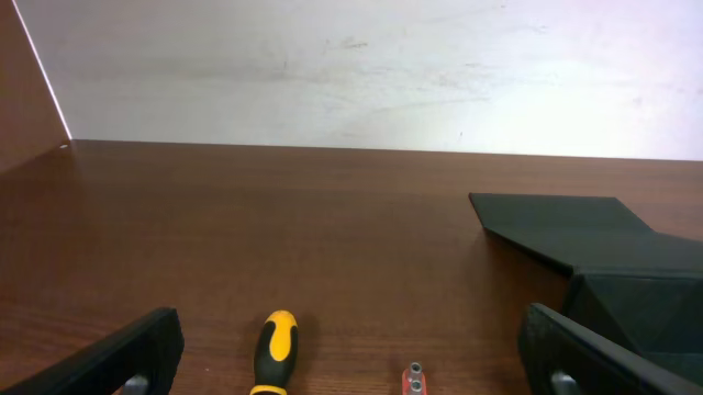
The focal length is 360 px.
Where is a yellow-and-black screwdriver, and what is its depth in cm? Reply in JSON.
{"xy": [277, 346], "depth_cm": 24.8}
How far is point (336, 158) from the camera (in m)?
0.593
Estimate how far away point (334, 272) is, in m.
0.358
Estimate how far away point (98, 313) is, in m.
0.309
